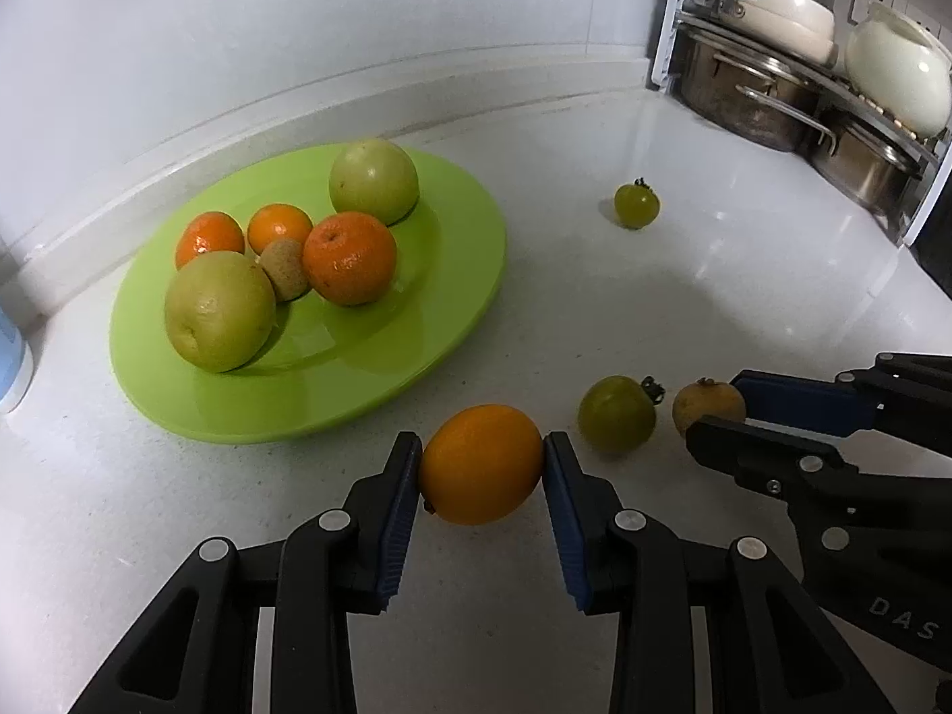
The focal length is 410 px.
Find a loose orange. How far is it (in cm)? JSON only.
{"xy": [480, 464], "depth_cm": 10.3}
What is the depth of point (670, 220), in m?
0.248
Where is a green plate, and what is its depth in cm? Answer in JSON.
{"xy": [446, 299], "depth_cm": 17.2}
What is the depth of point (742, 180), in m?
0.308
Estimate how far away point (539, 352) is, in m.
0.176
